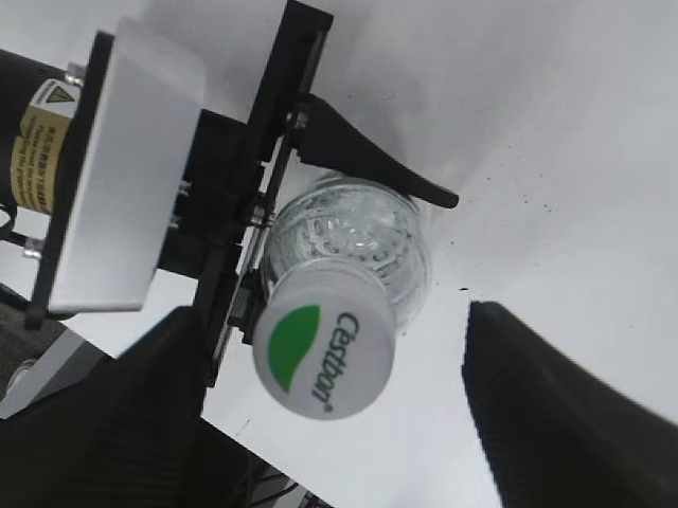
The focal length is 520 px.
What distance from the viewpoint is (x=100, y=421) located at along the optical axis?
7.4 cm

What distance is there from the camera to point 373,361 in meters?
0.108

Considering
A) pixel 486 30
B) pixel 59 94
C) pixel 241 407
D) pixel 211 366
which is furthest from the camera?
pixel 241 407

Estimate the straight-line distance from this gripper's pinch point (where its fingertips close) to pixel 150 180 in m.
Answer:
0.058

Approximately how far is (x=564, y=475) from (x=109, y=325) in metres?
0.301

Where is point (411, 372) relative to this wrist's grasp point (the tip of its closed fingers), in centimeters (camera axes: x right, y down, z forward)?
(4.2, 5.4, 18.0)

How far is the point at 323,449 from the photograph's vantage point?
12.69 inches

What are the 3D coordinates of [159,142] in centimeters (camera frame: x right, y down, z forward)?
(-4.2, -2.2, 12.1)

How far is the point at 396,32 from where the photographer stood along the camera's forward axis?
0.848 ft

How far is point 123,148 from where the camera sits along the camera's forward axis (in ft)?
0.390

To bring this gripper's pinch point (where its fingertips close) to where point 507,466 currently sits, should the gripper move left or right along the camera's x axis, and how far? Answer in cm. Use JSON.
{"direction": "right", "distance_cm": 3.3}

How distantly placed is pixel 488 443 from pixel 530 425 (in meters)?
0.023

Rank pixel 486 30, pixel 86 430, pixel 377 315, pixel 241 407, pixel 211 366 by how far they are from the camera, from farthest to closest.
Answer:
pixel 241 407 > pixel 486 30 > pixel 211 366 > pixel 377 315 > pixel 86 430

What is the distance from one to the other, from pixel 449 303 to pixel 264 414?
0.441ft

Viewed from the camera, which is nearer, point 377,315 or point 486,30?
point 377,315

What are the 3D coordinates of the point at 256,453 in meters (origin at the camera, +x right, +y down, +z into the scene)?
(-0.053, 0.138, 0.330)

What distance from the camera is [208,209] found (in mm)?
177

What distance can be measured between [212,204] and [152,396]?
0.308ft

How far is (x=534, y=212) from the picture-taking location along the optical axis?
269 mm

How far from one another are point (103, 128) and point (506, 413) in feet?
0.339

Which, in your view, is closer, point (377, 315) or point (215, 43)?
point (377, 315)

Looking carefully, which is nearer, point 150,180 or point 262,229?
point 150,180

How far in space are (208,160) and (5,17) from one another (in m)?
0.200

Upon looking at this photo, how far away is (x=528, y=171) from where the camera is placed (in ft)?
0.868

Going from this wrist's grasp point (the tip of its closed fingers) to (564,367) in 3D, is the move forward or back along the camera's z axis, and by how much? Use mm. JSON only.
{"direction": "back", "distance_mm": 32}

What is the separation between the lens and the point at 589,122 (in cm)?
25.5

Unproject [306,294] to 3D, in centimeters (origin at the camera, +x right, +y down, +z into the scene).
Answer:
(-0.7, 1.3, 10.8)
